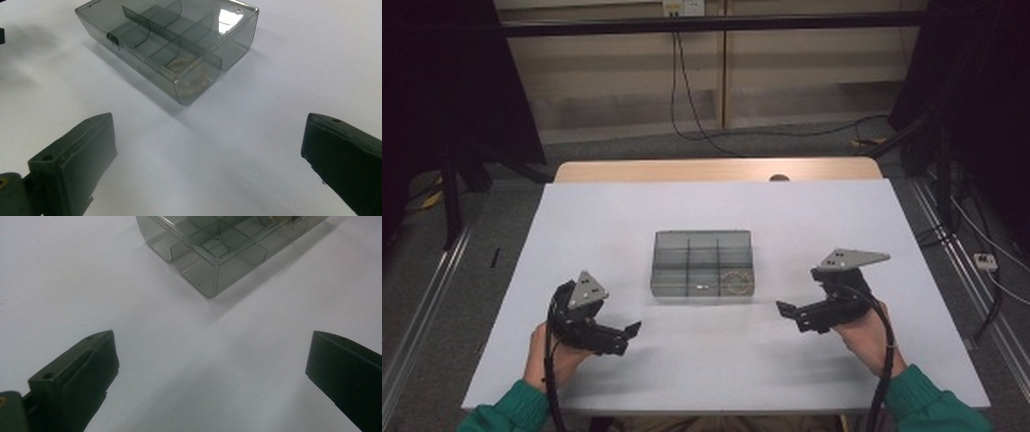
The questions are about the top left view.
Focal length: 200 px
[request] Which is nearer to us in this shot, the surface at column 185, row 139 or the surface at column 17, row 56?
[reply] The surface at column 185, row 139
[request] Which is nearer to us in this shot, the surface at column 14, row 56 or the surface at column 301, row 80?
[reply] The surface at column 301, row 80
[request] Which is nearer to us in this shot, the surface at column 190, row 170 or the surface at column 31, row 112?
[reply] The surface at column 190, row 170
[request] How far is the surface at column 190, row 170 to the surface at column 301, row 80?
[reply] Approx. 145 millimetres
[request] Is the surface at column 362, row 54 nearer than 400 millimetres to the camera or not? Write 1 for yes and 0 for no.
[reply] 1
